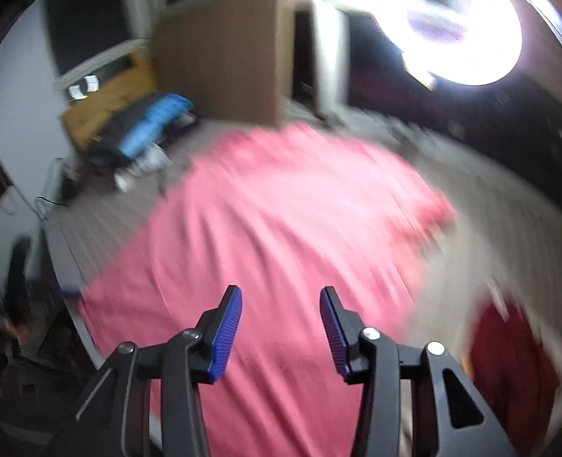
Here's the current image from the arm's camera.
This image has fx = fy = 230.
Of the pink garment at (x=279, y=215) and pixel (x=360, y=63), which is a longer way from the camera?
=> pixel (x=360, y=63)
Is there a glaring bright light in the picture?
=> Yes, at the top right.
distance from the pink garment at (x=279, y=215) to pixel (x=325, y=365)? Give it in centimetres. Number only.
=> 20.7
Pixel (x=207, y=284) is less than 12 centimetres from camera, true? Yes or no?
=> no
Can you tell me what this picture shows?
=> A black two-fingered gripper is held over a pink piece of fabric spread on a pale grey surface, with blurry items around it and a bright light at the top right.
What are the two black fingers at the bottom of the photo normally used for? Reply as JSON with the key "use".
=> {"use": "gripping and picking up objects"}
Given pixel (x=156, y=161) and pixel (x=338, y=409), return the one farther from the camera.
=> pixel (x=156, y=161)
